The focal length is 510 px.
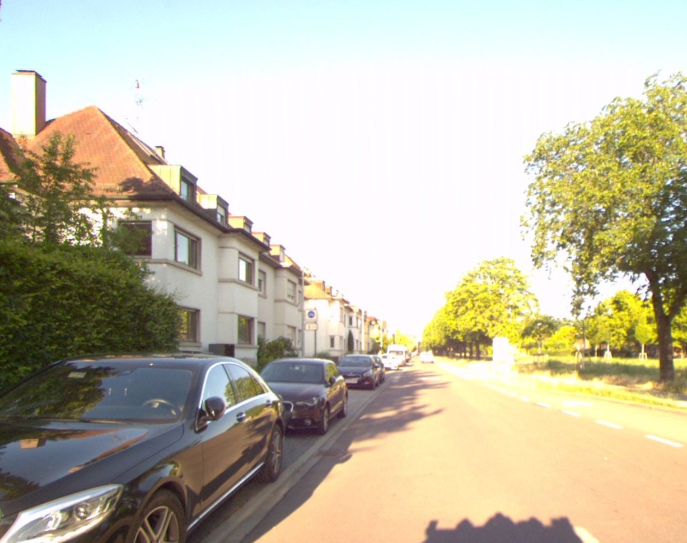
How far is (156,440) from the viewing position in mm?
3886

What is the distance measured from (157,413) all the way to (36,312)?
148 inches

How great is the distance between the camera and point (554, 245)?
17616 mm

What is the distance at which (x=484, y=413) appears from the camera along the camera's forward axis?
1247cm

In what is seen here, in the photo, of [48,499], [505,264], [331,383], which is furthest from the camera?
[505,264]

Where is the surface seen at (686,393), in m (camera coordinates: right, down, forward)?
(10.65, 3.66, 13.89)

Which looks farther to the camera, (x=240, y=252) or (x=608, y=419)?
(x=240, y=252)

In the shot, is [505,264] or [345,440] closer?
[345,440]

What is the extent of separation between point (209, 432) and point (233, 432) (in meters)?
0.89

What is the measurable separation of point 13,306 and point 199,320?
14485mm

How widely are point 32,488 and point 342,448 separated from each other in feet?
21.0

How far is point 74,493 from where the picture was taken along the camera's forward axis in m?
3.00

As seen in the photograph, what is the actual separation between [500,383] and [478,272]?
112 feet

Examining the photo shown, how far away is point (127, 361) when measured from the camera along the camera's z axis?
36.1 ft

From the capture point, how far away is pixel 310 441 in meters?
9.55

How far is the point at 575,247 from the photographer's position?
56.7 ft

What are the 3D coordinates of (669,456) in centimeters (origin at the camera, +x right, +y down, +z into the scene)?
(489, 271, 662)

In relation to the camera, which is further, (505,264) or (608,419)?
(505,264)

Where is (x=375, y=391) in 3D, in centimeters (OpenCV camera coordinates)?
(146, 498, 2083)

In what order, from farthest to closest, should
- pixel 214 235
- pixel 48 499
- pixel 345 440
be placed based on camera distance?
pixel 214 235, pixel 345 440, pixel 48 499

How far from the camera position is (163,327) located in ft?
40.7

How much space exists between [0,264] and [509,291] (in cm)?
5050

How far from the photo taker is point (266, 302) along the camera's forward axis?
1253 inches
